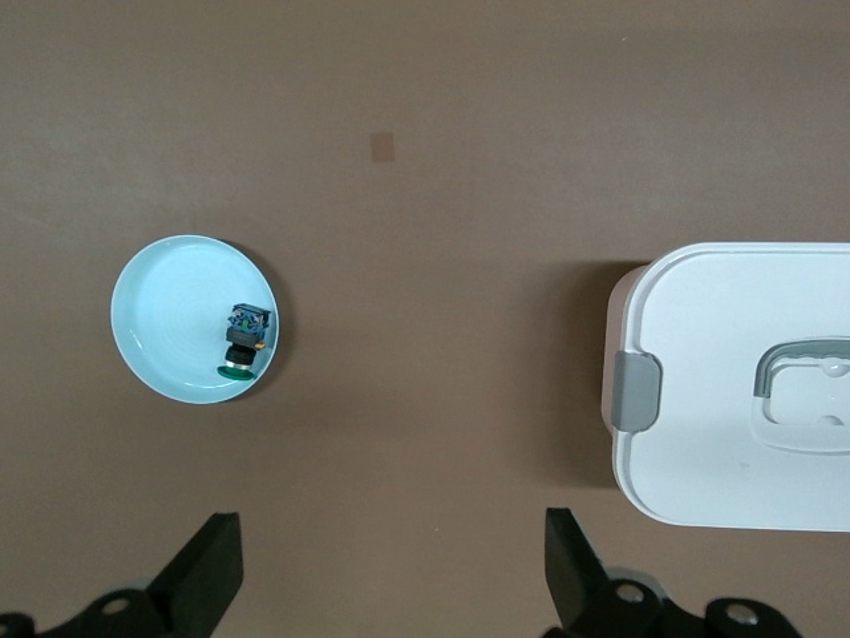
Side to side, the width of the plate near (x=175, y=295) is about 18.4 cm.
